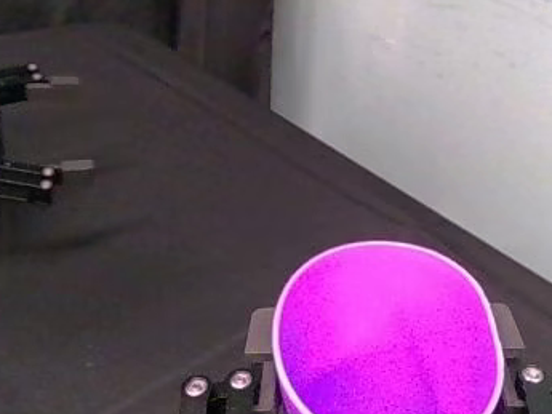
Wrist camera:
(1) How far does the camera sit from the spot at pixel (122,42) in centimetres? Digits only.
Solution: 82.7
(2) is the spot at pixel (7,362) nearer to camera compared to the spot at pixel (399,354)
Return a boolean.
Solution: False
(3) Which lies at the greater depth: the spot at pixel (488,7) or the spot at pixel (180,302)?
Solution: spot at pixel (488,7)
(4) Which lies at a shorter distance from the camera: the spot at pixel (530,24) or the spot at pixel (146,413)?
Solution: spot at pixel (146,413)
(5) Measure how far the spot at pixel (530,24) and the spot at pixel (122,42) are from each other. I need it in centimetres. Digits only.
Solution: 50.8
